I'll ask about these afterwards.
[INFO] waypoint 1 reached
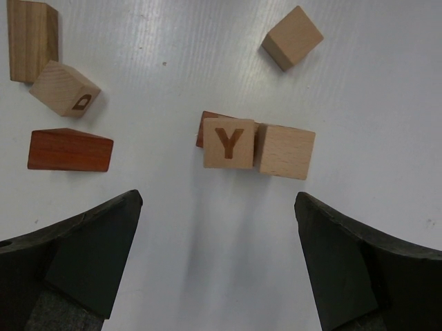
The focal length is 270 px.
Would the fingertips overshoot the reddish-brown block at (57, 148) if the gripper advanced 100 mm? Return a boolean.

True

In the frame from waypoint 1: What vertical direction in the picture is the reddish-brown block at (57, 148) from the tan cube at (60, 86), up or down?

down

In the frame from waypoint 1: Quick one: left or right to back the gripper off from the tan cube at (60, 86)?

right

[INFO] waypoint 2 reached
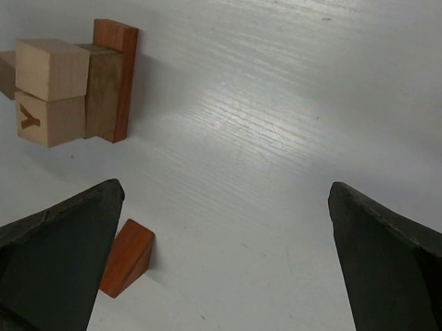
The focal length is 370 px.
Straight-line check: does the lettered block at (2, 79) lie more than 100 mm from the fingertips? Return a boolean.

True

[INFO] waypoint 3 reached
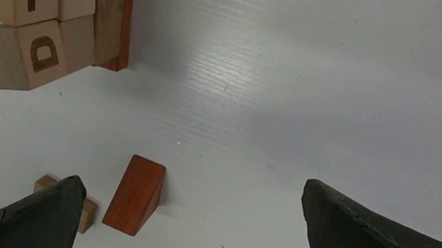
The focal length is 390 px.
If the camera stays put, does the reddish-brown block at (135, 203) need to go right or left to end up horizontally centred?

right

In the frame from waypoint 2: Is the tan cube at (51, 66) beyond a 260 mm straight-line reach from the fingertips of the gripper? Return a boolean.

False

